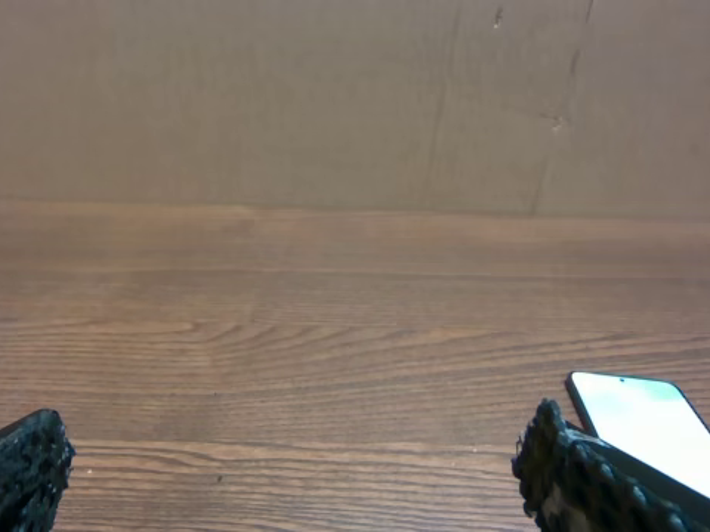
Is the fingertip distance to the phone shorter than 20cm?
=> Nope
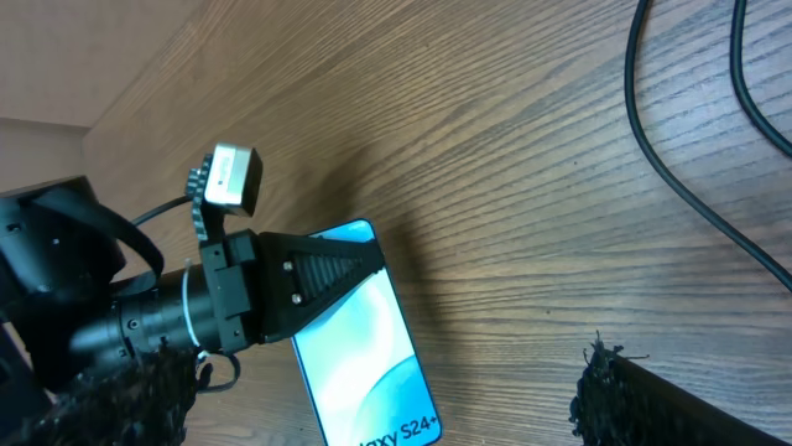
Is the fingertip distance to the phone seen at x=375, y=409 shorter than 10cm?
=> Nope
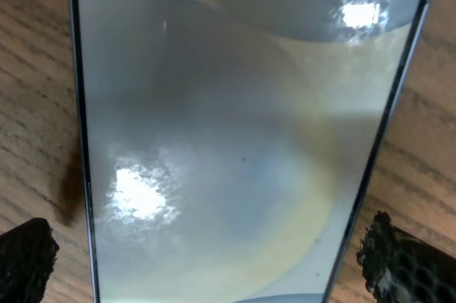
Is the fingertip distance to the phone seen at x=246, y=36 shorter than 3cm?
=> Nope
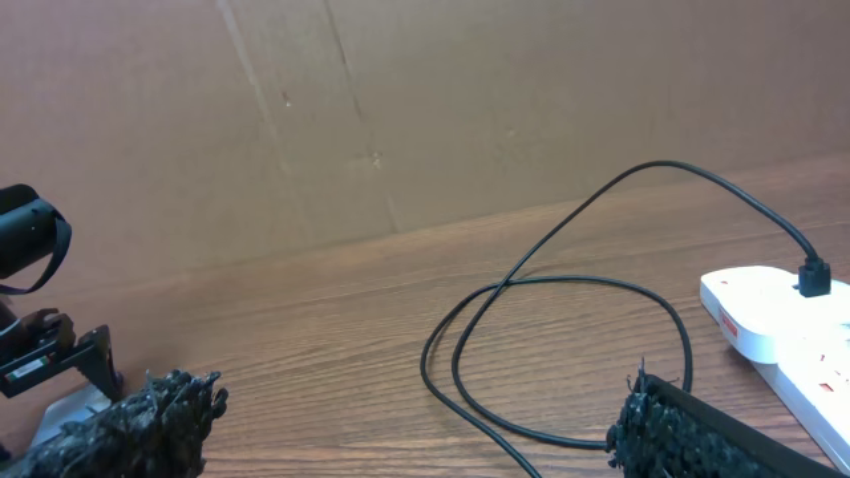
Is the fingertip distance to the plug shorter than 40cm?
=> Yep
